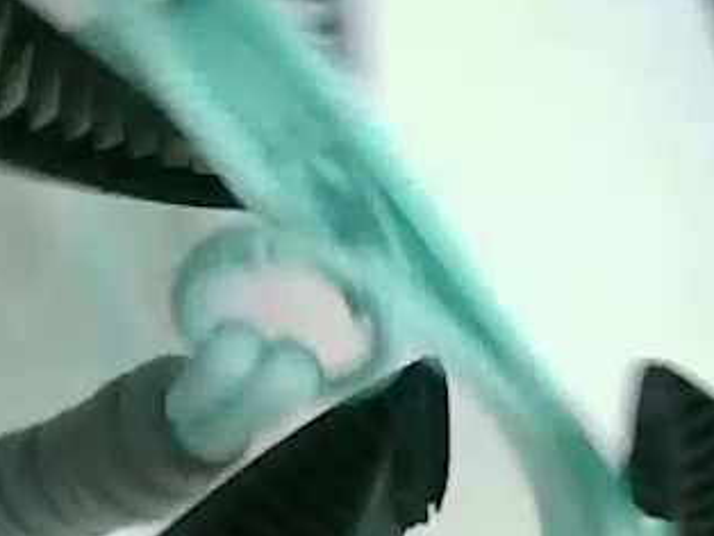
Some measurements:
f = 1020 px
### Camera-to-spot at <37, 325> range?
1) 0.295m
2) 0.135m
1

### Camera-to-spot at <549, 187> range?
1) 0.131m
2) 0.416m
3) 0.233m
2

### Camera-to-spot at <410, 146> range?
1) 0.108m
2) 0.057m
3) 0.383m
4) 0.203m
3

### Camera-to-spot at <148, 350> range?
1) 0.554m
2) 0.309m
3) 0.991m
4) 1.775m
2

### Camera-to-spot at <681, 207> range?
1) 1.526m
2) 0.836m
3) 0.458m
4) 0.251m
3

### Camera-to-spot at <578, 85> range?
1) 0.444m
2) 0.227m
1

